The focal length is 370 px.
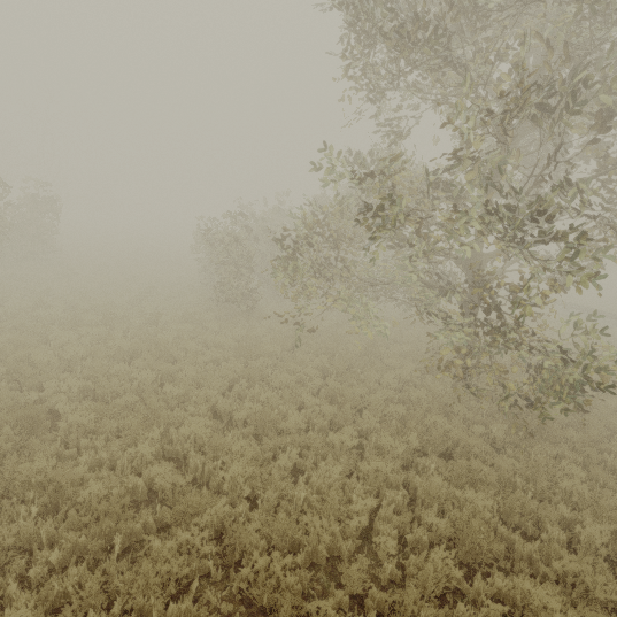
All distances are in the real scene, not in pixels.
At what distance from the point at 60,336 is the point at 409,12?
1222cm

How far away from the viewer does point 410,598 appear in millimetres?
4587

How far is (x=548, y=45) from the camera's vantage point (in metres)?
5.77

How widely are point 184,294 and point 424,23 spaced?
15631 mm

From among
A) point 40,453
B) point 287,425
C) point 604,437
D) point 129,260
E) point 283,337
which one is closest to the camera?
point 40,453

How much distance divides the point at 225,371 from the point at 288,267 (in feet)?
11.3

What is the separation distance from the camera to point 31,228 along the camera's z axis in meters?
20.3

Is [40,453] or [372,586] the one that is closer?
[372,586]

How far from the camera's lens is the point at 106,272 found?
21.2 metres

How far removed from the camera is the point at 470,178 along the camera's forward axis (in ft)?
20.0

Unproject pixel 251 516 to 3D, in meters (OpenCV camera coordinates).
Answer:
(-0.90, 3.23, 5.79)

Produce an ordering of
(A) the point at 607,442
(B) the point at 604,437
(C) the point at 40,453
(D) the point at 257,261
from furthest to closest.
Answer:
(D) the point at 257,261, (B) the point at 604,437, (A) the point at 607,442, (C) the point at 40,453

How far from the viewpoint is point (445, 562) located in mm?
5400

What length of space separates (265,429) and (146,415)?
2573 millimetres

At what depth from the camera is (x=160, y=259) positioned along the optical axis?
27710 millimetres

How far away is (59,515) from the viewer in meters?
5.18

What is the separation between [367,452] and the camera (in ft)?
25.7

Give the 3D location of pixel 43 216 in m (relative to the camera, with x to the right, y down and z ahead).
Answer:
(-15.55, -5.39, 21.02)

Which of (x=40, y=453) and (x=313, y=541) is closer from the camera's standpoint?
(x=313, y=541)

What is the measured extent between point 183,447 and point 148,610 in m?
3.04

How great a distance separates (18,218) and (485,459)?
81.6 feet

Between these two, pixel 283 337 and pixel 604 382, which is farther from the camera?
pixel 283 337

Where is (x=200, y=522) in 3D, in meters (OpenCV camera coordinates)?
(-1.52, 2.98, 5.18)
